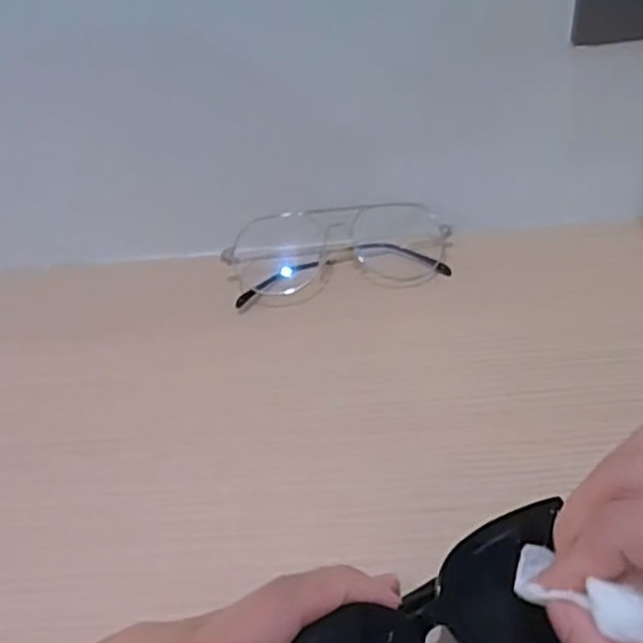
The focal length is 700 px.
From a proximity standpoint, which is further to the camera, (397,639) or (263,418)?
(263,418)

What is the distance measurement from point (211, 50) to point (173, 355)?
2.200 feet

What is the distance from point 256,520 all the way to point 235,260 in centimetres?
16.2

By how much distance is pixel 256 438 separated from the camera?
33.8 cm

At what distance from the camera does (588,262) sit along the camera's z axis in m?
0.391

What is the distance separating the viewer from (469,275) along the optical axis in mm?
398

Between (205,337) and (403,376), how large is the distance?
114 millimetres

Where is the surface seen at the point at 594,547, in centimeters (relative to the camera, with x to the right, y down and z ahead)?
(8.4, 7.0, 21.5)

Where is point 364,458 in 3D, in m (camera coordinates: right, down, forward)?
(0.020, 0.064, 0.323)

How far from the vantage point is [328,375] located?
361mm

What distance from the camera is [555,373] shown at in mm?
341

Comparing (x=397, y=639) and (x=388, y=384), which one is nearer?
(x=397, y=639)

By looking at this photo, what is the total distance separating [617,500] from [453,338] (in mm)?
156

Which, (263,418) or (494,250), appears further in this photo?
(494,250)

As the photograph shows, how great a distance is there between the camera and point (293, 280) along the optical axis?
408 millimetres

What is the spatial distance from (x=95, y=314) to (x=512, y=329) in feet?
0.769

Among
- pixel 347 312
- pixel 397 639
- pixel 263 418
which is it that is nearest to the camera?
pixel 397 639

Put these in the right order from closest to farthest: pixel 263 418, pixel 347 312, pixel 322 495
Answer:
pixel 322 495 → pixel 263 418 → pixel 347 312

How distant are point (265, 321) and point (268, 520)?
12.4cm

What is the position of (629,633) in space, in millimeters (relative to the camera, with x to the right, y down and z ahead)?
(91, 92, 204)

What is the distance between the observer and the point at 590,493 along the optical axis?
0.230 m

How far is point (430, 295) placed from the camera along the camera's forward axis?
39.2cm

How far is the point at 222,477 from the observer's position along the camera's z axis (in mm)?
323
